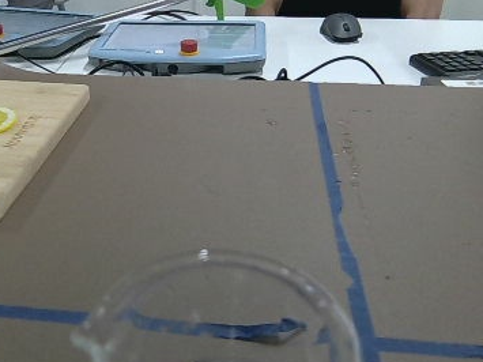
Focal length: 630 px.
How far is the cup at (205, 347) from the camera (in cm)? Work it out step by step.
Actual span ~ 14.3 cm
Edge pixels: (80, 347), (358, 347)
Span in pixels = 358 - 80 = 278 px
Depth = focal length * actual span / span in pixels = 630 * 14.3 / 278 = 32.4 cm
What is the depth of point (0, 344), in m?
0.34
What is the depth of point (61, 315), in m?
0.36
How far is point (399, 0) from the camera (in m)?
1.45
